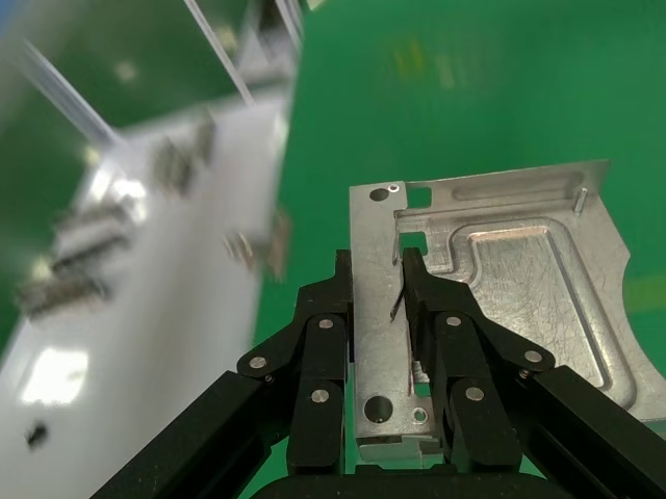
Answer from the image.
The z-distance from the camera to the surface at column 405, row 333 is 14.8 centimeters.
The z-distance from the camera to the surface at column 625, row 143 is 35.9 centimeters.
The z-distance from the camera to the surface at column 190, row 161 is 73.4 centimeters.
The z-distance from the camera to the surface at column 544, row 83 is 42.2 centimeters.
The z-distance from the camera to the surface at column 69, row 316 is 65.9 centimeters.
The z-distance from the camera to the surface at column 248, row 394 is 9.9 centimeters.
